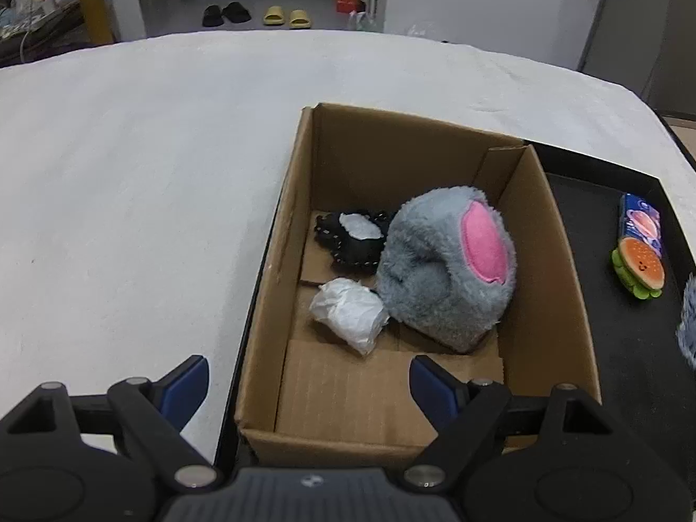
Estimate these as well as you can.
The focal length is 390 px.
Quick check: width of the white wad, in millimetres? A rough figure will do.

40 millimetres.

If you stretched a string from the box @ (420,154) straight to the white desk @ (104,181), how long would it be, in millimetres? A rough figure will do.

278 millimetres.

Pick the nearer of the grey plush and the black toy.

The grey plush.

